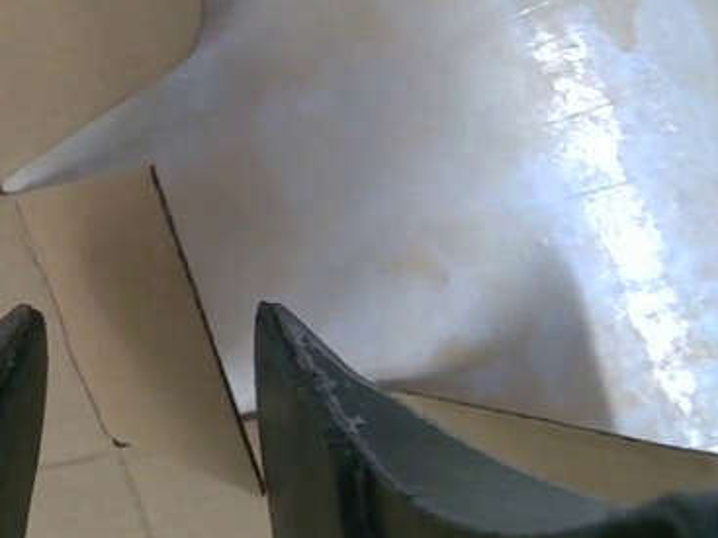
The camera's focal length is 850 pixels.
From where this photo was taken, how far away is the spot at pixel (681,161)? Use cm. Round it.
Roughly 16 centimeters.
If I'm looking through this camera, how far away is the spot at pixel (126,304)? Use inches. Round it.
Around 7 inches.
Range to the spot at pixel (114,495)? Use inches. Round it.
Somewhere near 7 inches.
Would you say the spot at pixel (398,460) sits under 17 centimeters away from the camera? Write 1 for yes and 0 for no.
1
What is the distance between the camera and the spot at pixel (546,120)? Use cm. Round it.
16 centimeters.
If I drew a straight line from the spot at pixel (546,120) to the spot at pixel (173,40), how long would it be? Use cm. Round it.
Roughly 7 centimeters in a straight line.
